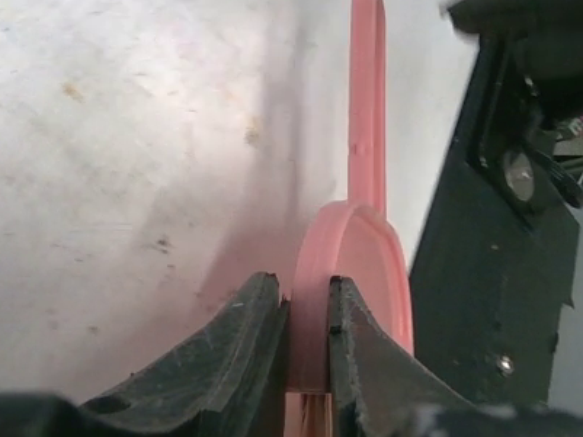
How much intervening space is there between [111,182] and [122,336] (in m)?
0.045

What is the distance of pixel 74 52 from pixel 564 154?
32.3 centimetres

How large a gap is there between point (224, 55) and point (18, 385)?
0.126 metres

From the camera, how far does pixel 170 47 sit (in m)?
0.210

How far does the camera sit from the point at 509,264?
1.101 feet

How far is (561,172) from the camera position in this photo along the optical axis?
15.31 inches

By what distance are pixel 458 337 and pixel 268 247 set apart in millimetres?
121

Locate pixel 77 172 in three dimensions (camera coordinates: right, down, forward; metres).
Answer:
(-0.060, -0.013, 0.181)

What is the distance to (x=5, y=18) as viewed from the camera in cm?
17.4

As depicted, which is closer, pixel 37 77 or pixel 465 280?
pixel 37 77

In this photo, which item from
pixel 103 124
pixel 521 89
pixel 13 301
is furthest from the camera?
pixel 521 89

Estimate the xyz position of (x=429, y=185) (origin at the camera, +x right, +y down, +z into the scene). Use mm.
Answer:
(66, -16, 298)

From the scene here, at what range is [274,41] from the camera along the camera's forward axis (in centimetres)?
24.3

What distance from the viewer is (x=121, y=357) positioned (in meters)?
0.180

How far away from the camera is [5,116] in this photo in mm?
169

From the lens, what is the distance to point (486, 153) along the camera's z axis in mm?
328

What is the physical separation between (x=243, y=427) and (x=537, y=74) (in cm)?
33.4

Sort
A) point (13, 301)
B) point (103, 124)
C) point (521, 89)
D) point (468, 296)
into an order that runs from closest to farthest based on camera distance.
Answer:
point (13, 301)
point (103, 124)
point (468, 296)
point (521, 89)

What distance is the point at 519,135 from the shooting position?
1.170 feet

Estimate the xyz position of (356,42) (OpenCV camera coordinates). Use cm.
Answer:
(2.4, -6.4, 22.6)

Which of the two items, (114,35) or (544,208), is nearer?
(114,35)

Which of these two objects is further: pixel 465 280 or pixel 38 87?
pixel 465 280

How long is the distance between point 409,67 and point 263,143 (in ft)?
0.357
